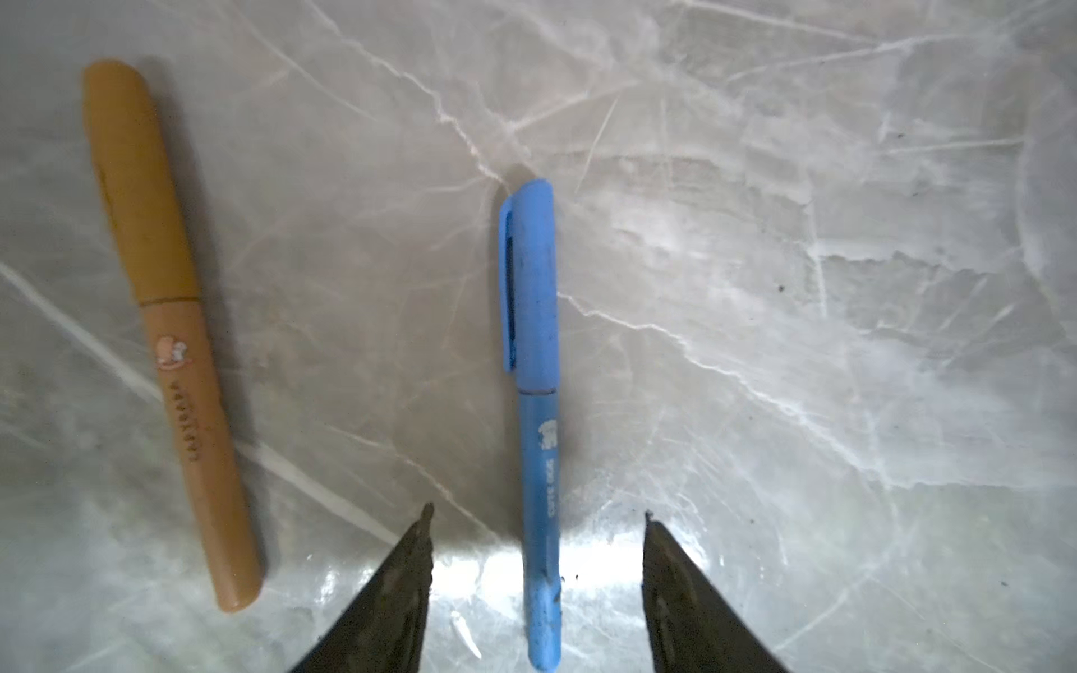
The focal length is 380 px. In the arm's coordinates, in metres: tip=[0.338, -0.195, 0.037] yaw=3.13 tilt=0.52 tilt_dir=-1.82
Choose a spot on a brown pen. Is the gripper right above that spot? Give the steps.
Brown pen: pixel (201, 443)
Going straight down, the gripper lands at: (524, 517)
Error right in the picture: about -0.086 m
Error up in the picture: about 0.024 m
Picture right, in the arm's axes = (cos(yaw), sin(yaw)) = (cos(3.13), sin(3.13)) = (-1.000, 0.012)
Picture up, in the arm's axes = (-sin(yaw), cos(yaw)) = (-0.012, -1.000)
Move = error right * picture right + error up * picture up = -0.086 * (-1.000, 0.012) + 0.024 * (-0.012, -1.000) = (0.086, -0.025) m
Target = tip + move = (0.338, -0.195) + (0.086, -0.025) = (0.424, -0.220) m
Length of the move = sqrt(0.086^2 + (-0.025)^2) = 0.090 m
Lined up (within 0.02 m)? 0.090 >= 0.02, so no
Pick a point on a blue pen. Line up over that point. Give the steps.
Blue pen: pixel (538, 466)
Going straight down, the gripper lands at: (524, 517)
Error right in the picture: about 0.005 m
Error up in the picture: about 0.014 m
Picture right, in the arm's axes = (cos(yaw), sin(yaw)) = (cos(3.13), sin(3.13)) = (-1.000, 0.012)
Picture up, in the arm's axes = (-sin(yaw), cos(yaw)) = (-0.012, -1.000)
Move = error right * picture right + error up * picture up = 0.005 * (-1.000, 0.012) + 0.014 * (-0.012, -1.000) = (-0.005, -0.014) m
Target = tip + move = (0.338, -0.195) + (-0.005, -0.014) = (0.333, -0.209) m
Length of the move = sqrt((-0.005)^2 + (-0.014)^2) = 0.015 m
Lined up to begin with (within 0.02 m)? 0.015 < 0.02, so yes
